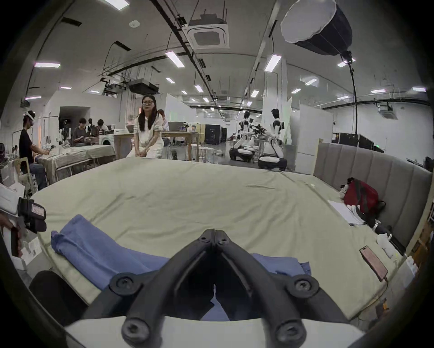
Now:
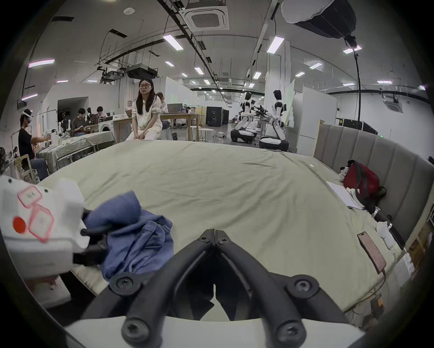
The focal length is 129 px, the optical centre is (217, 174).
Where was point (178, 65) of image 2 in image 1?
[178, 82]
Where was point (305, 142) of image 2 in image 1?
[303, 159]
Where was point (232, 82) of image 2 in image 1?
[230, 100]
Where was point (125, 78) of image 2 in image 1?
[127, 92]
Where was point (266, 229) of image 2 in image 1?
[276, 254]
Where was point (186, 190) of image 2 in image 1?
[195, 216]
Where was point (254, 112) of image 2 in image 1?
[252, 131]
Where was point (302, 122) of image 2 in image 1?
[299, 139]
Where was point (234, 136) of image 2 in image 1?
[232, 155]
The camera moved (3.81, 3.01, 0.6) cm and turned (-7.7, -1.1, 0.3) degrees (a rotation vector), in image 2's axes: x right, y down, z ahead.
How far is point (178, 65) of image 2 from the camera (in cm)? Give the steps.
Same point in image 1: (178, 82)
Lens distortion: too large to triangulate
Estimated depth ≈ 545.8 cm
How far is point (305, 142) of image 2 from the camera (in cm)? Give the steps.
Same point in image 1: (303, 159)
Lens distortion: too large to triangulate
Estimated depth ≈ 261.6 cm
